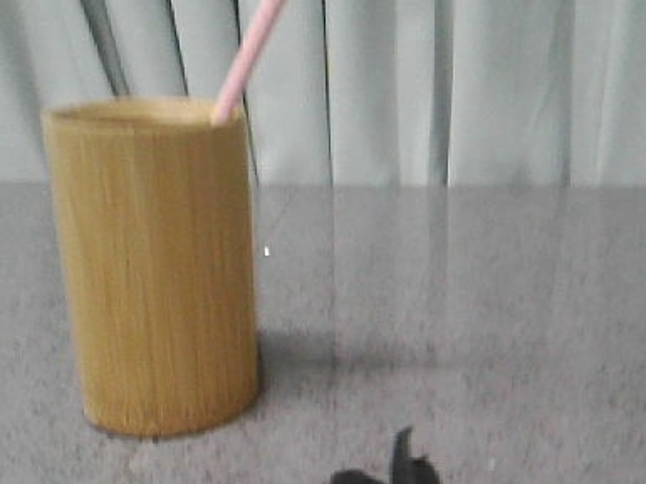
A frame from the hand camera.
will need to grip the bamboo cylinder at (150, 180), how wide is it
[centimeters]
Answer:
A grasp on the bamboo cylinder at (150, 180) requires a jaw opening of about 7.7 cm.
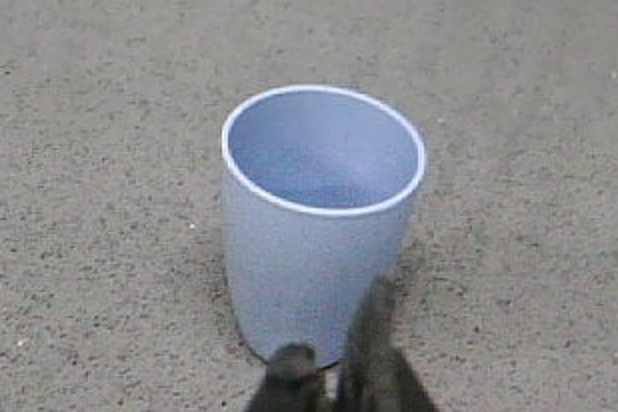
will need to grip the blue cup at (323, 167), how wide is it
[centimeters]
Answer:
A grasp on the blue cup at (323, 167) requires a jaw opening of about 6.9 cm.
